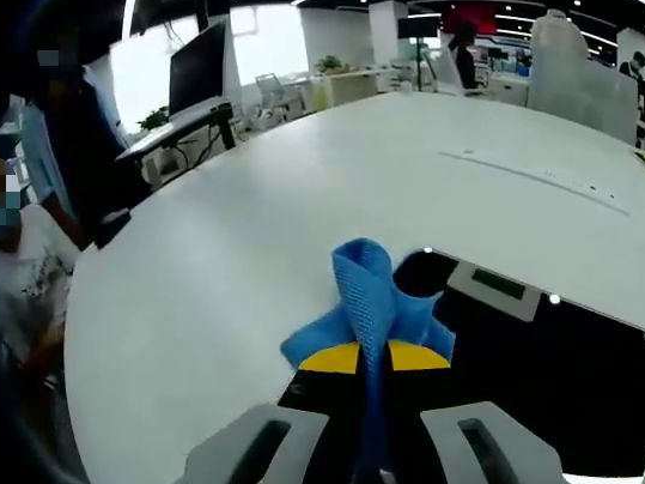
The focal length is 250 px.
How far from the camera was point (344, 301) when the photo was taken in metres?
0.129

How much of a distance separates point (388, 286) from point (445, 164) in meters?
0.238

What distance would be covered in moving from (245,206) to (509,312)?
289 mm

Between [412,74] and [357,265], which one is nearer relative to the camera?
[357,265]

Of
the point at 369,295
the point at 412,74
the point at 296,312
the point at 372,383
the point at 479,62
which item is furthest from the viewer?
the point at 412,74

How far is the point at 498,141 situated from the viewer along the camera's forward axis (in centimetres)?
33.3

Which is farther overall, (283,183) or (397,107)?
(397,107)

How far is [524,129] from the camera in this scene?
0.373 m

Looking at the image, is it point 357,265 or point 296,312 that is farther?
point 296,312

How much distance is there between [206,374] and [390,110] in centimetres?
66.1

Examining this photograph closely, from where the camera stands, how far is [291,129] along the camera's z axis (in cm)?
57.6

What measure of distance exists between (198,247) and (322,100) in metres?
3.772

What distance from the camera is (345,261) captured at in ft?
0.453

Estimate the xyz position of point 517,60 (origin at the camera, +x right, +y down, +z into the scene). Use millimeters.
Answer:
(4334, -4270, 3389)

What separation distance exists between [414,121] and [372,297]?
1.572ft

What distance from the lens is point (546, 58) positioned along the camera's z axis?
42.3cm

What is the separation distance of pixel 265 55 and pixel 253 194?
16.522 ft

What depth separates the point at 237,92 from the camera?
12.700 feet

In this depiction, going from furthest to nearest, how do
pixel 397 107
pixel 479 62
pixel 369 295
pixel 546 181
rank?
pixel 479 62
pixel 397 107
pixel 546 181
pixel 369 295

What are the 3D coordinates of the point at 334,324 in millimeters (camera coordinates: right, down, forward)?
(6, 44, 132)

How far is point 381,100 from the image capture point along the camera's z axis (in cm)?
73.7

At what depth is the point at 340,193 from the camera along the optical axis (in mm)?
279

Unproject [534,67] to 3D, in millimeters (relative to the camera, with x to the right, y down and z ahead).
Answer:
(699, -607, 476)
